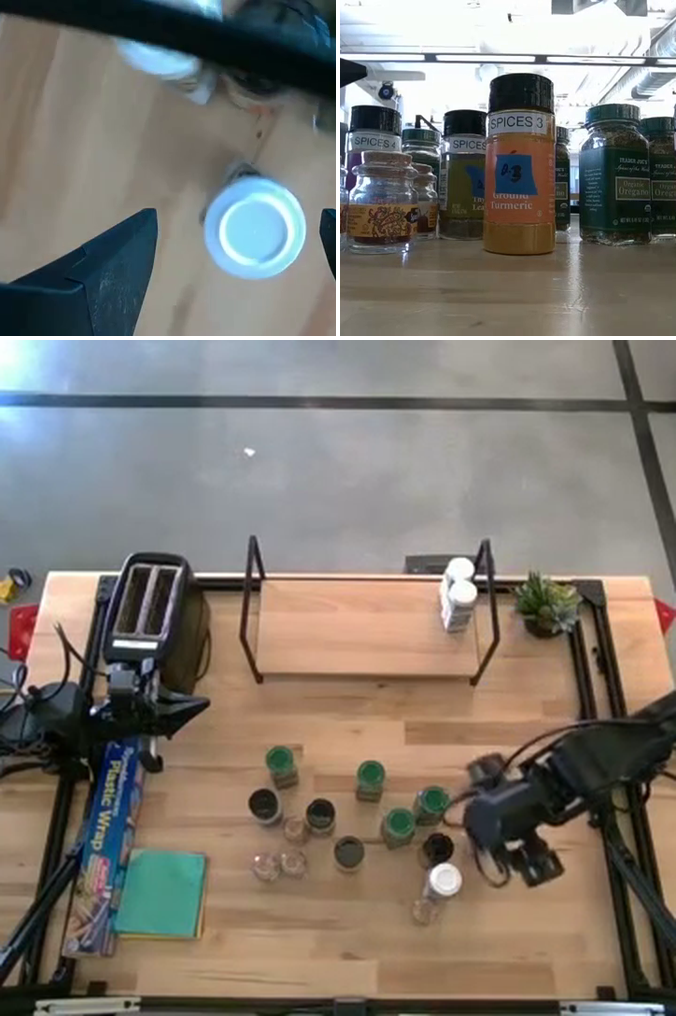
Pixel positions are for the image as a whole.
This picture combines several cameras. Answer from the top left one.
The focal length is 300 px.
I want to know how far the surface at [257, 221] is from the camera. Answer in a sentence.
Looking through the camera, the surface at [257, 221] is about 13 centimeters away.
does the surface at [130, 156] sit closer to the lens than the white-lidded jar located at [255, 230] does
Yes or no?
no
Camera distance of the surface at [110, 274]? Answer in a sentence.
From where the picture was taken, the surface at [110, 274] is about 7 centimeters away.
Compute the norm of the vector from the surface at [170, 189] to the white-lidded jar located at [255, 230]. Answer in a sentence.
In the real scene, the surface at [170, 189] and the white-lidded jar located at [255, 230] are separated by 12 centimeters, point to point.
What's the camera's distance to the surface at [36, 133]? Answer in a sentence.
Measured from the camera, the surface at [36, 133] is 26 centimeters away.
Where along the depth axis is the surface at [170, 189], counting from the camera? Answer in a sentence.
The scene depth at the surface at [170, 189] is 24 centimeters.
